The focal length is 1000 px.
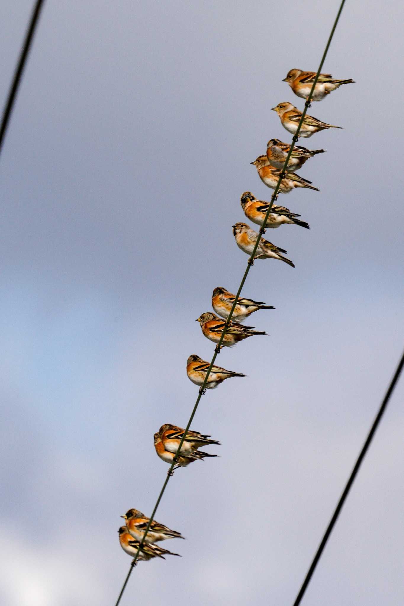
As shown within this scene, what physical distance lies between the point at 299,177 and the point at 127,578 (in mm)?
8141

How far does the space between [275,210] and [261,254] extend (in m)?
0.88

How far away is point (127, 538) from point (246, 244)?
5.98 m

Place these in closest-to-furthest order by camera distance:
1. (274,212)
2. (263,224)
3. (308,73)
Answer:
(263,224) < (274,212) < (308,73)

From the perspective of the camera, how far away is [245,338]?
1681 centimetres

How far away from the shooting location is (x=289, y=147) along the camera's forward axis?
64.4 feet

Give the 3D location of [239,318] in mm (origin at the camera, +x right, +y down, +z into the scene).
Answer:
(649, 268, 17188)

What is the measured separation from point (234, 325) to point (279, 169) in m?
4.31

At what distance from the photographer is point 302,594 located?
9.58 meters

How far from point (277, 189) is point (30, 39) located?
8.87 meters

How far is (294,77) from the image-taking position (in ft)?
69.8

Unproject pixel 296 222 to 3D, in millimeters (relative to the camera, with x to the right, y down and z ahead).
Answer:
(1706, -1442, 17938)

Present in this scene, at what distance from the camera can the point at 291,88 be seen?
21.1 m

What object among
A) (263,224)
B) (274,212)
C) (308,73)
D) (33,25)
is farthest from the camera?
(308,73)

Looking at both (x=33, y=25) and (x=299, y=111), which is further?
(x=299, y=111)

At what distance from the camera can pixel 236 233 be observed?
19641mm

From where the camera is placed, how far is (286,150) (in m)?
19.5

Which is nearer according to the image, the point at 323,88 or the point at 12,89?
the point at 12,89

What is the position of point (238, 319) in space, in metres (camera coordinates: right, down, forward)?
(0.62, 0.28, 17.20)

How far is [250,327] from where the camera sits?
1673cm

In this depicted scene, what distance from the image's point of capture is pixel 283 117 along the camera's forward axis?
20.7 m

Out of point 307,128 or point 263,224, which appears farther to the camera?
point 307,128

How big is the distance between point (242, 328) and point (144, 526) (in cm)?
404
